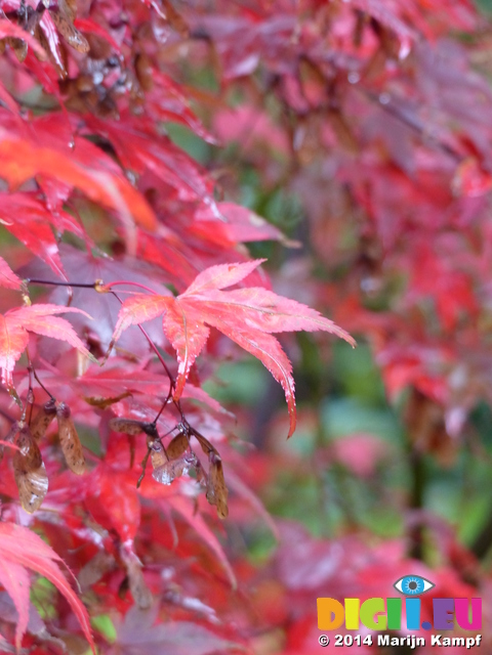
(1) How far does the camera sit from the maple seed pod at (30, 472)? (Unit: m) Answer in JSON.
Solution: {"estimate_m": 0.220}
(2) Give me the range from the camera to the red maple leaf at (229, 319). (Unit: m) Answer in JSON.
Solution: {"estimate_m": 0.222}
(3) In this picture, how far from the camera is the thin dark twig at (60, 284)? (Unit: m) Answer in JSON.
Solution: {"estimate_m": 0.219}
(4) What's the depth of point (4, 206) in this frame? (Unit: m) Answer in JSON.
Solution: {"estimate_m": 0.234}
